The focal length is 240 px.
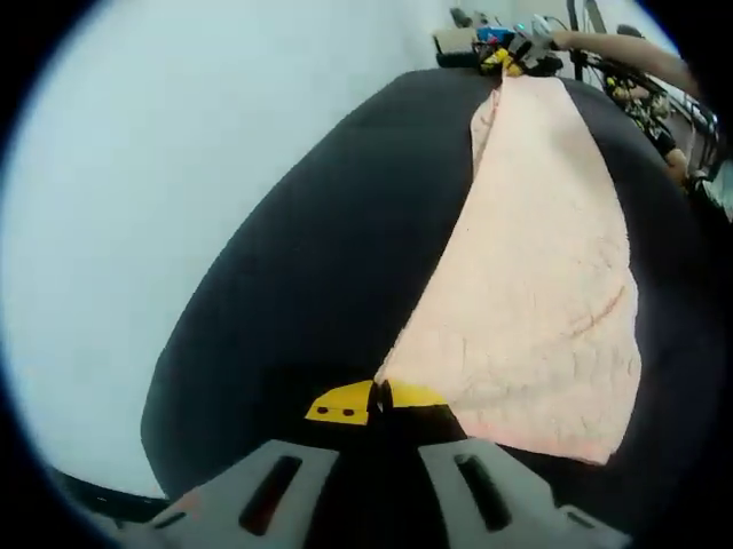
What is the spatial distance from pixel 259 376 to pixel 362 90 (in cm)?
64.5

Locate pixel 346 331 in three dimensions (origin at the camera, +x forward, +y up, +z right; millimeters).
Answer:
(174, -40, -19)

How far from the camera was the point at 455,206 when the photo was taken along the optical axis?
205mm

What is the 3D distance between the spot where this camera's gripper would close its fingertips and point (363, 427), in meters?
0.051

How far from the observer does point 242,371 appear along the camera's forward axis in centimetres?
18.3

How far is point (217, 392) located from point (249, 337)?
67 millimetres

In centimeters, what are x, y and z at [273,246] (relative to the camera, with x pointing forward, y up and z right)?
(26.4, 3.4, -11.4)

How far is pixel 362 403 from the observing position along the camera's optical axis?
92 mm

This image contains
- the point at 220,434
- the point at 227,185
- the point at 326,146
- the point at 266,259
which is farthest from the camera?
the point at 326,146

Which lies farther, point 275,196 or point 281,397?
point 275,196

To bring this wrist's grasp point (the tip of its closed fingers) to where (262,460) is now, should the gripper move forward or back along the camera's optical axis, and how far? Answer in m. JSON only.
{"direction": "back", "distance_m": 0.075}

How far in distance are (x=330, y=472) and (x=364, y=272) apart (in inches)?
6.29

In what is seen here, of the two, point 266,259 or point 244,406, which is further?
point 266,259

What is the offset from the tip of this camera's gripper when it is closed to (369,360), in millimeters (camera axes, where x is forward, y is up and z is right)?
(31, -6, 1)

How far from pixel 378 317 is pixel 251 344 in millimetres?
121

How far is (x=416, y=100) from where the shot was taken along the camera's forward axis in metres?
0.402

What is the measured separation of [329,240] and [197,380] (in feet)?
0.689

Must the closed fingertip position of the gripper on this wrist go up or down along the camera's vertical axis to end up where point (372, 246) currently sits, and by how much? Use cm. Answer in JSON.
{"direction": "up", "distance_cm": 7.6}

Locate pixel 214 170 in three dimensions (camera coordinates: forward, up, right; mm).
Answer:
(270, 150, -224)

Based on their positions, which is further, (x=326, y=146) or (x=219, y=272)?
(x=326, y=146)

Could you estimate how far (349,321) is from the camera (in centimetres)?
17.7

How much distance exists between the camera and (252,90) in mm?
269

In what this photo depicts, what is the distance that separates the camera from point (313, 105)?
1.266 feet

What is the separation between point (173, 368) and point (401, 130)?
46.9 cm

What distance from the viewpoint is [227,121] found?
0.844 feet

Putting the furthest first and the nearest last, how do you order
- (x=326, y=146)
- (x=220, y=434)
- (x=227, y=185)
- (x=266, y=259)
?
(x=326, y=146) > (x=227, y=185) > (x=266, y=259) > (x=220, y=434)

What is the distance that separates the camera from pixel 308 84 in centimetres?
35.5
